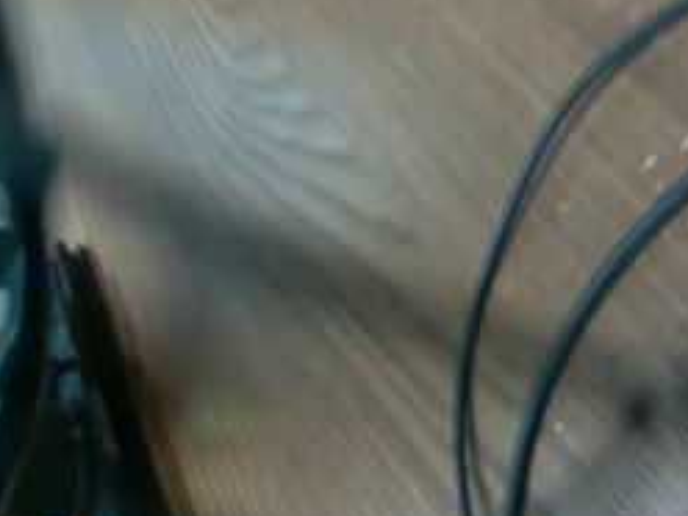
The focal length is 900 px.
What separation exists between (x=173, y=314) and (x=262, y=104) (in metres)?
0.117

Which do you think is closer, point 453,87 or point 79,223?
point 453,87

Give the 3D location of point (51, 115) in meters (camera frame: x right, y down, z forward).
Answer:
(-0.212, -0.104, 0.630)

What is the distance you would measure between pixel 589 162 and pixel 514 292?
4.2cm

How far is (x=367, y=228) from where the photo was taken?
1.048 feet

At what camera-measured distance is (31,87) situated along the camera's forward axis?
0.677 m

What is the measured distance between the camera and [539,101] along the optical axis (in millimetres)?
264

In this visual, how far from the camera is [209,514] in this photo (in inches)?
15.23

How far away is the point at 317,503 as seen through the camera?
32.7cm

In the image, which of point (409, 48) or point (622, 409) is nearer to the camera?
point (622, 409)

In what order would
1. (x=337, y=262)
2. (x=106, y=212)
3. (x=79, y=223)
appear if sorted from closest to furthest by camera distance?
(x=337, y=262)
(x=106, y=212)
(x=79, y=223)

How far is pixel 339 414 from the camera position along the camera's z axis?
322 millimetres

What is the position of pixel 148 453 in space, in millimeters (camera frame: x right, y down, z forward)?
(-98, 97, 440)

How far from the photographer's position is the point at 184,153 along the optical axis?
44.6 centimetres

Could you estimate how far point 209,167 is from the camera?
0.421 metres

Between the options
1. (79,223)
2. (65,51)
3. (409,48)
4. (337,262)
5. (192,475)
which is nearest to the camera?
(409,48)

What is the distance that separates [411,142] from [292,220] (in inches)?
2.87

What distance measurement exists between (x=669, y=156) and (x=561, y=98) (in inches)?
1.53

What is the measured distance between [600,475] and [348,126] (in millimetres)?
156

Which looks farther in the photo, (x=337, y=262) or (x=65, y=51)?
(x=65, y=51)

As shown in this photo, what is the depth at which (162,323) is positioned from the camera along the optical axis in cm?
44.6

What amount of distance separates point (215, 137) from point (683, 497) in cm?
27.1

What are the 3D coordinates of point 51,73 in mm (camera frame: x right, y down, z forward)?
(-216, -137, 641)
